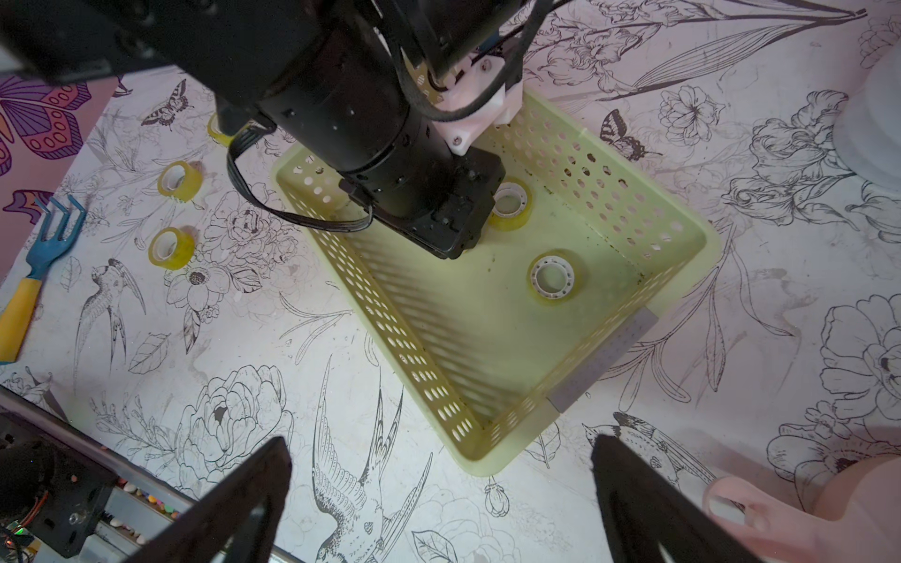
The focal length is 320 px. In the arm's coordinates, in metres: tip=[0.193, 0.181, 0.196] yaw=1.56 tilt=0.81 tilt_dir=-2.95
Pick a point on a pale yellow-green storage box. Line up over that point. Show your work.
Pale yellow-green storage box: at (495, 356)
Spot straight below the gripper: (491, 415)
Offset right in the image ~ 0.007 m
Offset up in the image ~ 0.045 m
Image right, in the arm's axes = (cos(yaw), sin(yaw)) = (cos(1.56), sin(1.56)) = (0.011, 1.000)
Image up, in the arm's axes = (-sin(yaw), cos(yaw)) = (-1.000, 0.011)
Move = offset right * image right + offset up * image up = 0.007 * (0.011, 1.000) + 0.045 * (-1.000, 0.011) = (-0.045, 0.007) m
Target = tip + move = (0.193, 0.181) + (-0.045, 0.007) = (0.148, 0.188) m
Distance to move = sqrt((-0.045)**2 + 0.007**2) = 0.046 m
Lined up before the move (within 0.02 m)? 0.046 >= 0.02, so no
